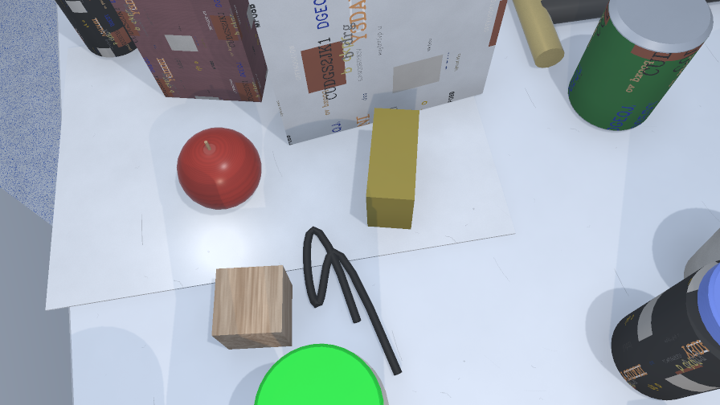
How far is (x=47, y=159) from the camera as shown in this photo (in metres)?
1.530

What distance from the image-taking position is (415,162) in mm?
422

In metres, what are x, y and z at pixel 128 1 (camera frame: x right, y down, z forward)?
(-0.171, -0.149, 0.415)

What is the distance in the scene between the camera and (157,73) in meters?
0.492

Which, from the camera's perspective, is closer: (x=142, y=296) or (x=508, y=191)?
(x=142, y=296)

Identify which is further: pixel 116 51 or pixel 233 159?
pixel 116 51

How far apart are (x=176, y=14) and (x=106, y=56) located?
0.156 metres

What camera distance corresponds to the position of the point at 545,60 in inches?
20.34

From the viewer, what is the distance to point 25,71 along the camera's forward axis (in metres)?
1.667

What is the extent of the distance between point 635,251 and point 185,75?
1.324 feet

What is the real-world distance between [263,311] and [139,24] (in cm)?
24.4

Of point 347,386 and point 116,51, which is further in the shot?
point 116,51

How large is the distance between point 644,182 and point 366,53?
0.848 feet

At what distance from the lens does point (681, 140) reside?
488mm

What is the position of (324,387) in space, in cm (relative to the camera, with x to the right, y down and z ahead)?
(-1.7, 8.7, 26.5)

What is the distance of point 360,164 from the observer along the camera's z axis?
486 mm

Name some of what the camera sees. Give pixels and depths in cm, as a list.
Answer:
- can [636, 59]: 41.2 cm
- cube [252, 307]: 38.7 cm
- block [392, 168]: 42.1 cm

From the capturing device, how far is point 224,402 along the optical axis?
16.00 inches
